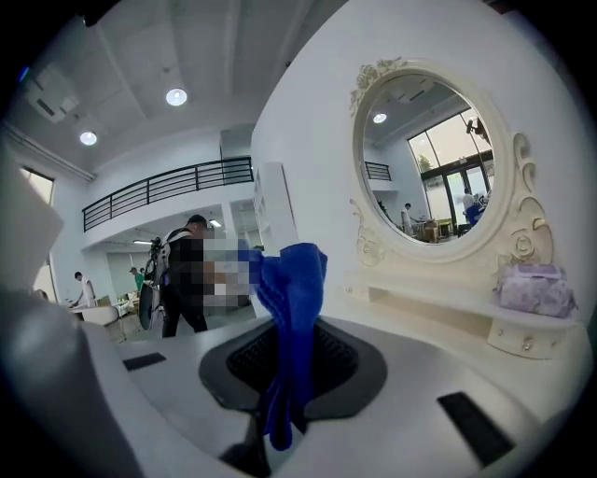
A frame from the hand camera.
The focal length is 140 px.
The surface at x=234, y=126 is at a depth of 3.31 m.
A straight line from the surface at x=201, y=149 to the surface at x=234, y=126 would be 1.22 m long.
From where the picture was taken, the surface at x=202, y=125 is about 2.92 m away.
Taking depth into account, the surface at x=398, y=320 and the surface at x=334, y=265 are 0.54 m apart.
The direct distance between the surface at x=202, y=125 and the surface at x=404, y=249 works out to 5.32 m.
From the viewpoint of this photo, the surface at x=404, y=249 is 0.41 m away.
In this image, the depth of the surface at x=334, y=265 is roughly 0.86 m.
